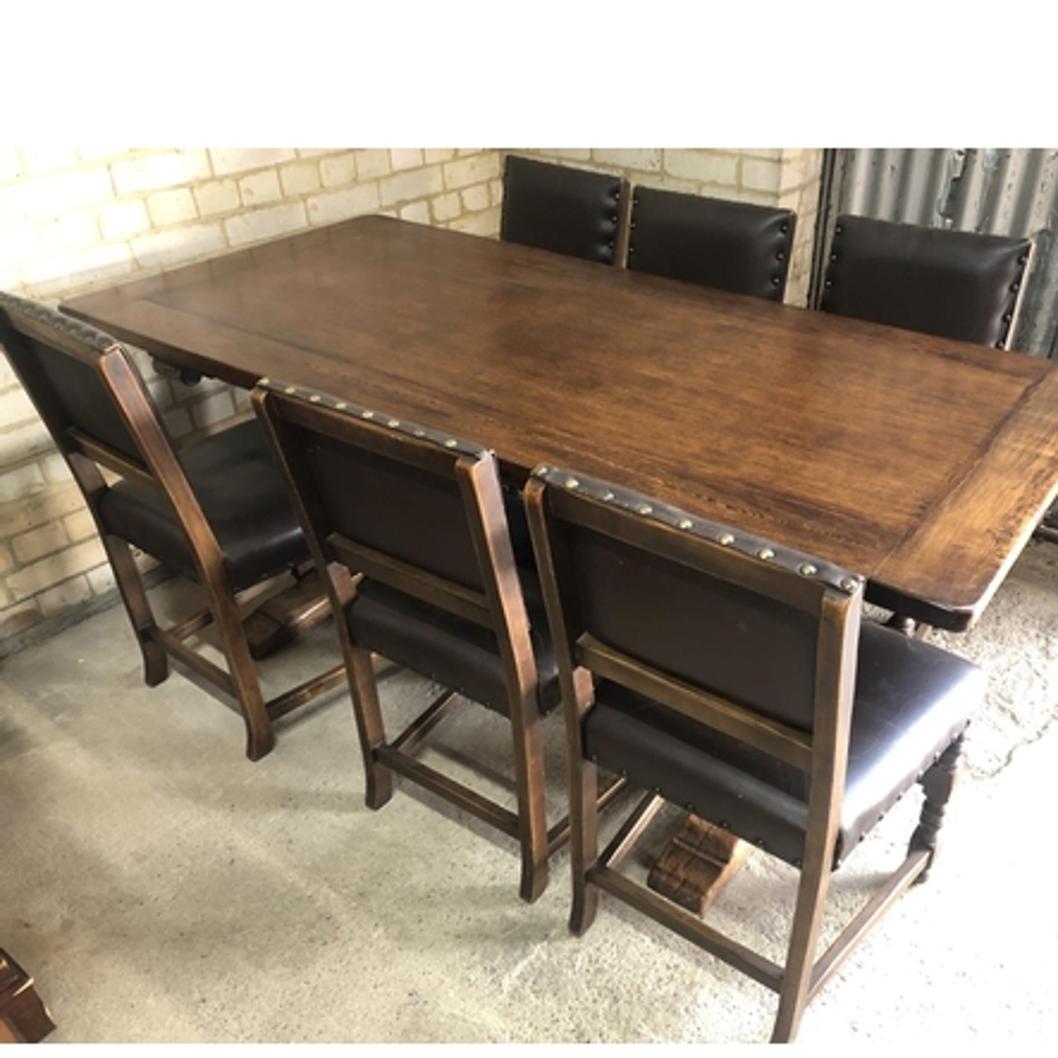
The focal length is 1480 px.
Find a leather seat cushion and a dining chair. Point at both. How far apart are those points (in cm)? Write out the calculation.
Leather seat cushion: at (770, 786), depth ≈ 205.2 cm
Dining chair: at (739, 710), depth ≈ 194.9 cm
Gap across the image ≈ 12.6 cm
Depth gap = 205.2 - 194.9 = 10.3 cm
Distance = sqrt(gap across the image^2 + depth gap^2) = sqrt(12.6^2 + 10.3^2) = 16.3 cm
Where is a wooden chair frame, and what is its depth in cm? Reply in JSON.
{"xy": [727, 720], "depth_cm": 196.1}
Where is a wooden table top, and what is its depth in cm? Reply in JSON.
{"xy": [650, 390], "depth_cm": 247.8}
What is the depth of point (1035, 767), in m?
2.772
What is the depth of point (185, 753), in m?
2.869
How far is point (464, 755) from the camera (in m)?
2.831
